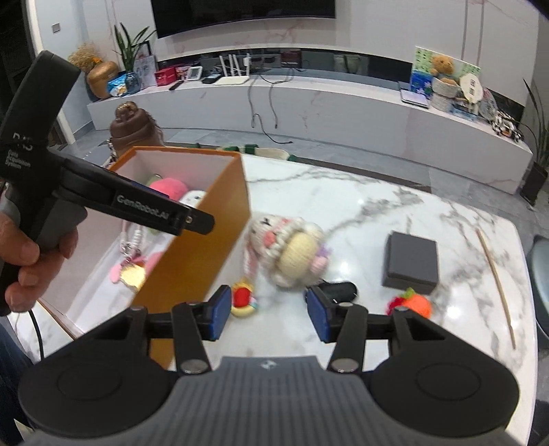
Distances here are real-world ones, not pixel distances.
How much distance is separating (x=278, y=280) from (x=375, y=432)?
275 mm

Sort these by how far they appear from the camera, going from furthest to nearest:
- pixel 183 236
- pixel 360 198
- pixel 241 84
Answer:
pixel 241 84 → pixel 360 198 → pixel 183 236

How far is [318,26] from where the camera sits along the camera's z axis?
1.079m

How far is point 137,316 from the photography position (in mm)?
79

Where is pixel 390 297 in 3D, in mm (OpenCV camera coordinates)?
(156, 87, 300)

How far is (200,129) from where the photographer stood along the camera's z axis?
1.612 meters

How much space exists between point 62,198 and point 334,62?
1.595 metres

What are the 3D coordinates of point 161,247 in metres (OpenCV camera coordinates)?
(-0.172, 0.027, 0.382)

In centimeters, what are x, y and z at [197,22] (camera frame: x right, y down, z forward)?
(-45.3, -130.5, 117.0)

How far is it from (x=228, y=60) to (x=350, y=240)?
5.026ft

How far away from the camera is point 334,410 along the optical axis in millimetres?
41

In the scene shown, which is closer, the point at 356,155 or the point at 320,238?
the point at 320,238

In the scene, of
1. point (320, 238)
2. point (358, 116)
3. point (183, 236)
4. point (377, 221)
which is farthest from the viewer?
point (358, 116)

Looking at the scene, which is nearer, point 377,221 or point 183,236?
point 183,236

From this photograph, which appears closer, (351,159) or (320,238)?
(320,238)

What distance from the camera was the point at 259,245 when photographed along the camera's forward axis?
324 mm

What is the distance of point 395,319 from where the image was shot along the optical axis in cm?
8.1

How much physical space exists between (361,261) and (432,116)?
1.109 m

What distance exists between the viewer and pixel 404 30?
2.945ft

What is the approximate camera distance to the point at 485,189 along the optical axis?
40.77 inches

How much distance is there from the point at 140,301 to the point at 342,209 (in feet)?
1.089

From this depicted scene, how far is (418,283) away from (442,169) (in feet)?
3.996

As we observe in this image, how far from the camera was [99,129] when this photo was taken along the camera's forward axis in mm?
2016
